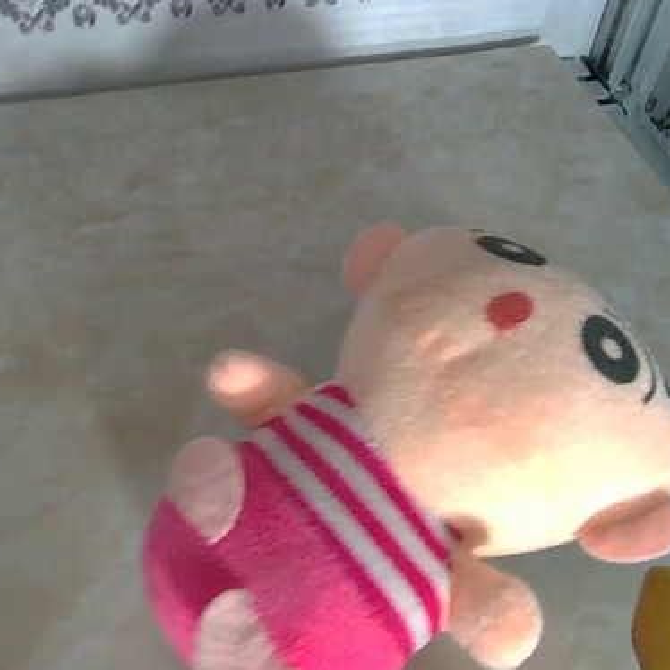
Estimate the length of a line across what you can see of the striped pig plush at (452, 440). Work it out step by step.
Physical span ≈ 16.3 cm
Opposite edges: (175, 650), (616, 316)
Span in pixels = √((616 - 175)² + (650 - 316)²) = 553 px
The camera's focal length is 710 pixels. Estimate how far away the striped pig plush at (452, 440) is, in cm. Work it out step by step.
Distance from the camera = focal length × physical span / span in pixels = 710 × 16.3 / 553 = 20.9 cm
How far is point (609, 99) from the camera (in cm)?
48.0
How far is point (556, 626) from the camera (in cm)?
23.9
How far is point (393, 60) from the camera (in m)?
0.488
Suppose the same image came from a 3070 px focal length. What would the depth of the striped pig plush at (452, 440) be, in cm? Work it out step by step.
Distance from the camera = focal length × physical span / span in pixels = 3070 × 16.3 / 553 = 90.5 cm
